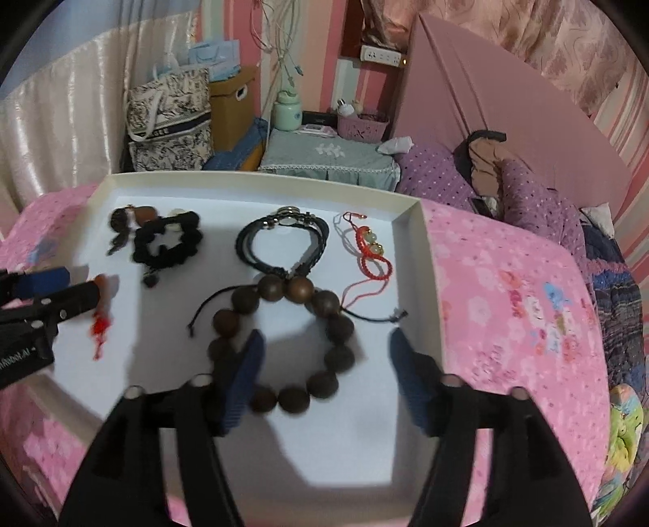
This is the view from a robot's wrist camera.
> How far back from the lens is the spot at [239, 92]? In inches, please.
Close to 26.3 in.
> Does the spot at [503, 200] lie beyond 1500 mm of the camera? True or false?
False.
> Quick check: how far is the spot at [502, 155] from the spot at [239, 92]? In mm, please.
I get 981 mm.
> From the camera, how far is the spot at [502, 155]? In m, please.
Close to 0.702 m.
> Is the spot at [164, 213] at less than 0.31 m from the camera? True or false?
True.
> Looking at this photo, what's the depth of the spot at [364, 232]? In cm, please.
I'd say 20.2 cm.
